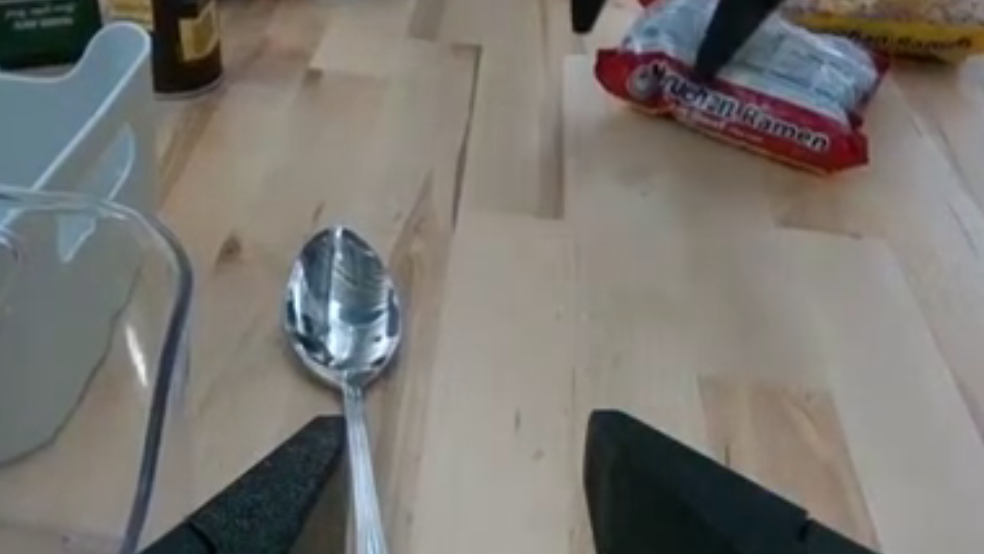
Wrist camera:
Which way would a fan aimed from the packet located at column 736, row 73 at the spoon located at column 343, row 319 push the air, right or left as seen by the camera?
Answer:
Left.
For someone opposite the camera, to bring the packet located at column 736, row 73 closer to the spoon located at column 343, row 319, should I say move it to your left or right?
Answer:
Right.
